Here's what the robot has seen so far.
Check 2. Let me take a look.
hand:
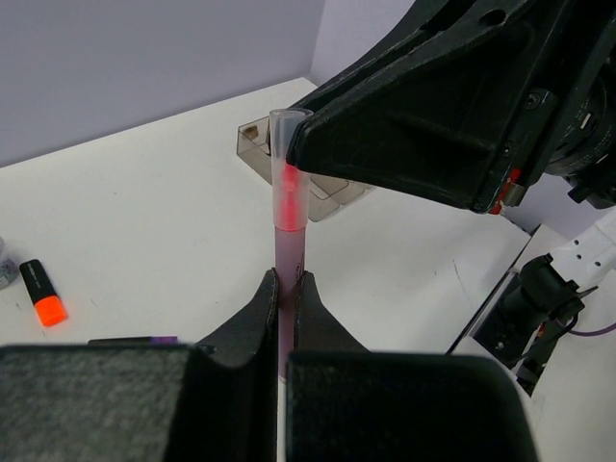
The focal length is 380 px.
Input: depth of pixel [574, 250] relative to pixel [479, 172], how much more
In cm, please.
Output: 34.8
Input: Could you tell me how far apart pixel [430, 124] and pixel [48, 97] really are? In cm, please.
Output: 68.1
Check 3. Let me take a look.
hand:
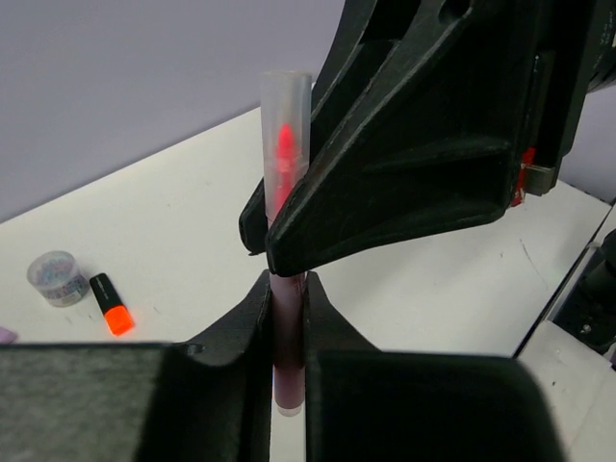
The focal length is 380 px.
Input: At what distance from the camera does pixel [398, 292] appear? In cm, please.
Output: 56.2
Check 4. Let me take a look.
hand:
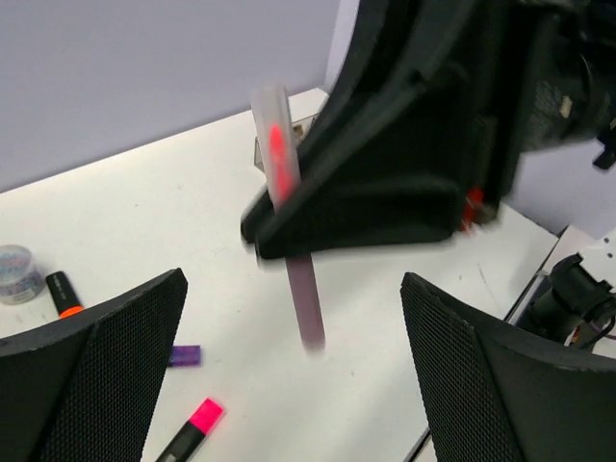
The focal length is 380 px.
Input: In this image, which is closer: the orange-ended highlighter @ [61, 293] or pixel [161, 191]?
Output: orange-ended highlighter @ [61, 293]
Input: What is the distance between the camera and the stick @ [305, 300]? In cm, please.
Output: 14.6
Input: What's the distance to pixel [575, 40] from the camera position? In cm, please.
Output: 16.1
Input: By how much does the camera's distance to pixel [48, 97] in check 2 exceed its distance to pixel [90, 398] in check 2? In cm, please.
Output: 57.0
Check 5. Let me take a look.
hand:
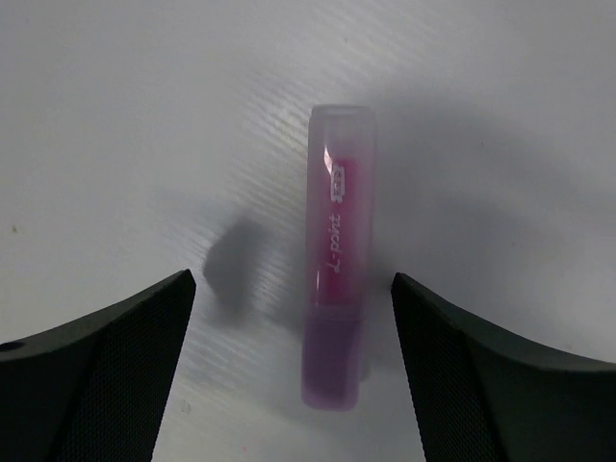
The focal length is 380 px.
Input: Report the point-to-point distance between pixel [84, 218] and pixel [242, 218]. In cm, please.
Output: 7.0
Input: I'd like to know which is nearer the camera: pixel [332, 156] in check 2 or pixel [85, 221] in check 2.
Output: pixel [332, 156] in check 2
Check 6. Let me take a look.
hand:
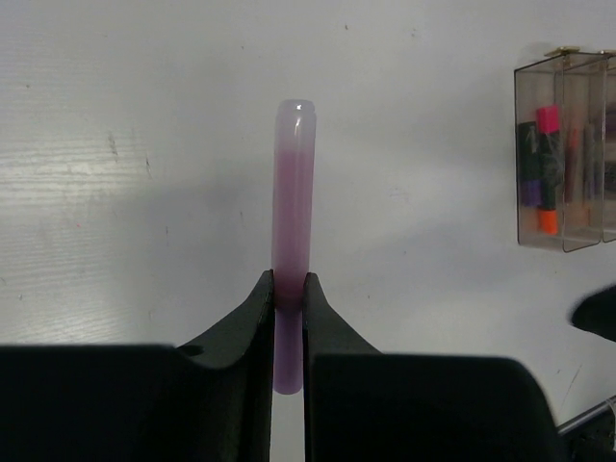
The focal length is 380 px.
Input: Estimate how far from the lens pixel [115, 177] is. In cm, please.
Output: 28.8
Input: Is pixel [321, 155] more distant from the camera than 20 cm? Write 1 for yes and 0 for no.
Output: 1
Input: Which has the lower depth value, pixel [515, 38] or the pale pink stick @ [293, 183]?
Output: pale pink stick @ [293, 183]
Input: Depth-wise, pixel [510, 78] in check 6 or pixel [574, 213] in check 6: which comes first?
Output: pixel [510, 78] in check 6
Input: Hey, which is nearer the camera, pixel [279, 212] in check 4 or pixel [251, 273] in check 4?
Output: pixel [279, 212] in check 4
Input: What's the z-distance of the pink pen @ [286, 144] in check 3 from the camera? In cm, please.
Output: 9.3
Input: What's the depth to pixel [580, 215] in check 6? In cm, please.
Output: 54.2
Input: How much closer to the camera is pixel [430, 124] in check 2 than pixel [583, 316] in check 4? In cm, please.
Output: 38.7
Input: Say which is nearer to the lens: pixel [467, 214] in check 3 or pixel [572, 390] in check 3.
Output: pixel [467, 214] in check 3
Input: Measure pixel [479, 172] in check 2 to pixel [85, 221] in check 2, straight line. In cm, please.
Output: 59.7
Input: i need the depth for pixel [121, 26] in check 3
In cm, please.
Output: 58.3
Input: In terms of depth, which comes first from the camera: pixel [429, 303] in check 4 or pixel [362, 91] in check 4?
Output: pixel [429, 303] in check 4
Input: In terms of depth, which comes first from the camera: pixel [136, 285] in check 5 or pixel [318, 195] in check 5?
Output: pixel [318, 195] in check 5
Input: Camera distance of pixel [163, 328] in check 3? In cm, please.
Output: 50.6
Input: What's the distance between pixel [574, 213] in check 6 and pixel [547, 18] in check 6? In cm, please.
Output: 26.3
